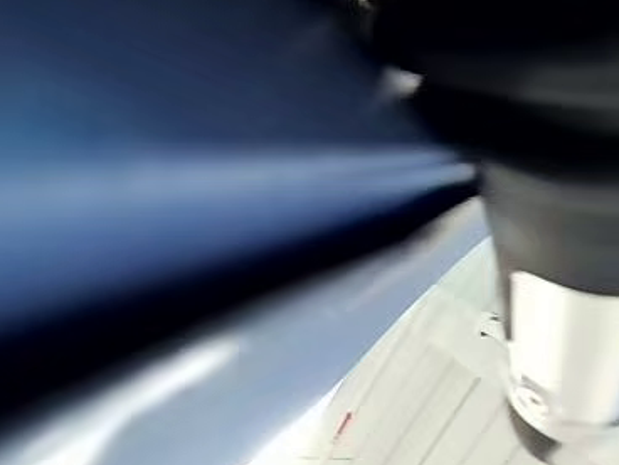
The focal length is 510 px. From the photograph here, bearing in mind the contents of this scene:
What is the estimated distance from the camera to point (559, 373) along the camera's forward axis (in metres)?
0.111

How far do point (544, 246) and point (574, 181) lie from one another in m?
0.019

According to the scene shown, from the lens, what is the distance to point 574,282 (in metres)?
0.088

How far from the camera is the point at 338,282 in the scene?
0.062m

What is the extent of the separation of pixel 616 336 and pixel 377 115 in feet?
0.224

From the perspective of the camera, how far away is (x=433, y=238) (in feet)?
0.230

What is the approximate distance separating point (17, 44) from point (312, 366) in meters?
0.052

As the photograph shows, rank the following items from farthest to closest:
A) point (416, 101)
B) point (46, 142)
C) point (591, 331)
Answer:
point (591, 331)
point (416, 101)
point (46, 142)

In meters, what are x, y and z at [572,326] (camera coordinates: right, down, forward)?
(0.047, 0.017, 0.098)

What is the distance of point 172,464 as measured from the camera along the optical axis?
0.060 m

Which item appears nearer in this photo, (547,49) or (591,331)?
(547,49)

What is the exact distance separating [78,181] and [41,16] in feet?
0.046

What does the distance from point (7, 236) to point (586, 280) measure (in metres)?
0.084

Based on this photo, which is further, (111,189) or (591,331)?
(591,331)

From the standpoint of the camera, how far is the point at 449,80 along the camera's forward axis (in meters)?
0.059

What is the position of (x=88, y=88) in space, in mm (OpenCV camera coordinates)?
(-19, -12, 41)

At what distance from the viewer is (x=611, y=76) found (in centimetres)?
5.2

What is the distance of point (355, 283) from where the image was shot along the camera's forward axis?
64 millimetres

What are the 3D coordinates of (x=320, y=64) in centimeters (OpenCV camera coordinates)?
(0.1, -1.8, 5.6)

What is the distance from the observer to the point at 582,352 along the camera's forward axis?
10.3 cm

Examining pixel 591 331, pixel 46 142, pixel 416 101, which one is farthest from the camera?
pixel 591 331
